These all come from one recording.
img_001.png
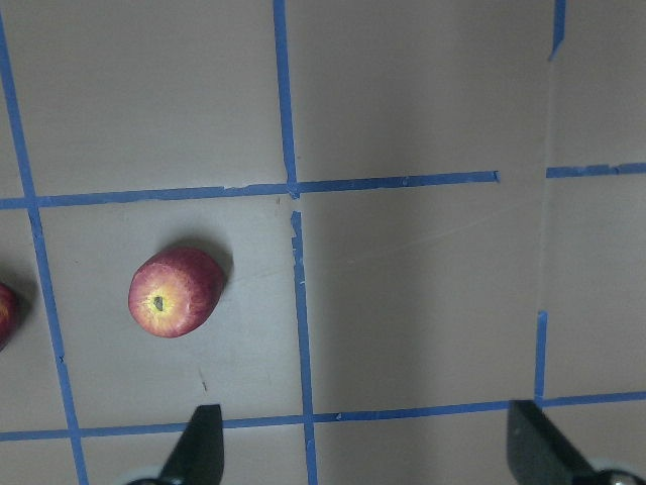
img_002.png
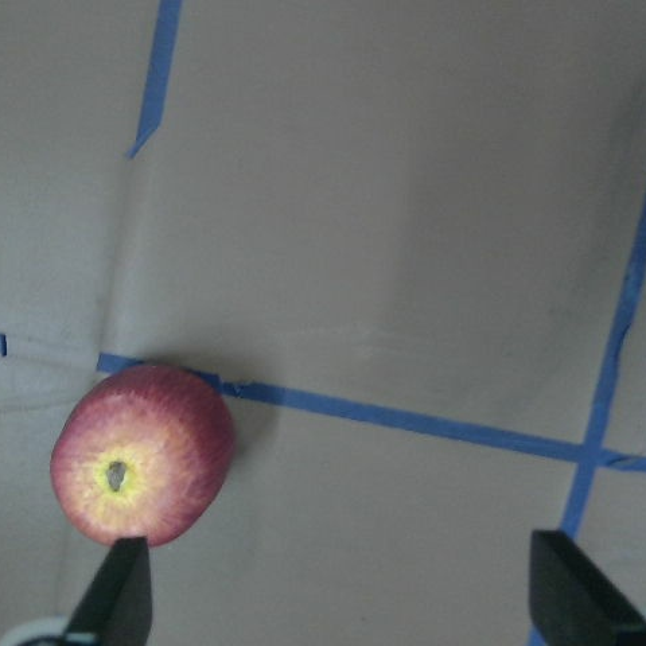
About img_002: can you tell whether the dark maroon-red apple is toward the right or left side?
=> left
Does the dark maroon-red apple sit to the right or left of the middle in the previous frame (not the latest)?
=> left
